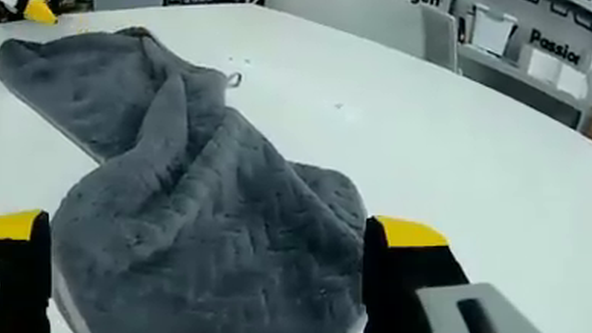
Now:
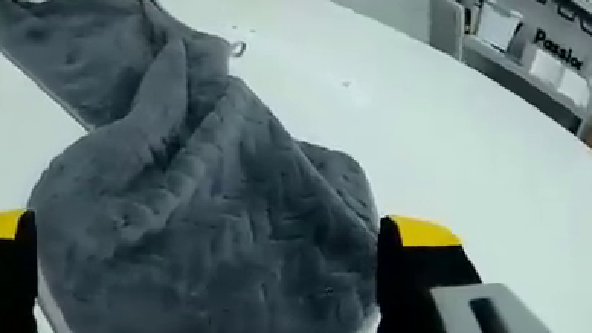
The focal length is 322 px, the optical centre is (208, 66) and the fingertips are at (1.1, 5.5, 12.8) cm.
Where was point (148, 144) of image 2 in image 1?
[155, 172]
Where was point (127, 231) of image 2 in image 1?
[139, 248]
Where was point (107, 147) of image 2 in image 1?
[118, 176]
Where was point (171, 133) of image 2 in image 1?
[175, 161]
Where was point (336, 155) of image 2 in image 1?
[328, 173]
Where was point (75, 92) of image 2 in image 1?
[84, 127]
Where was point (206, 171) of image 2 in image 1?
[208, 194]
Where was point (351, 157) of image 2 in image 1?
[343, 174]
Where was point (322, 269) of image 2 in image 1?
[316, 275]
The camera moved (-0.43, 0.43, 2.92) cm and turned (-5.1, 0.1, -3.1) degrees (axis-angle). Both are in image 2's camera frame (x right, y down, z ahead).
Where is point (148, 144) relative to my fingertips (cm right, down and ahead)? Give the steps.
In image 1: (155, 172)
Lens distortion: small
With the camera's turn undone = (155, 172) rotated by (5.1, -0.1, 3.1) degrees = (151, 138)
Parallax in y = 138 − 144 = -6 px, too small to triangulate
Estimated depth ≈ 21.8 cm
Right of the camera ≈ -4.2 cm
Down from the camera ≈ 5.4 cm
From the fingertips = (right, down, depth) − fingertips = (-4.2, 5.4, 21.8) − (1.1, 5.5, 12.8) = (-5.3, -0.1, 9.0) cm
Is that point where the fingertips would close? no
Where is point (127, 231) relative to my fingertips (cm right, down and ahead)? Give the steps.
In image 1: (139, 248)
Lens distortion: too large to triangulate
Estimated depth ≈ 16.8 cm
Right of the camera ≈ -4.8 cm
Down from the camera ≈ 9.7 cm
From the fingertips = (right, down, depth) − fingertips = (-4.8, 9.7, 16.8) − (1.1, 5.5, 12.8) = (-5.9, 4.2, 4.0) cm
Is that point where the fingertips would close? no
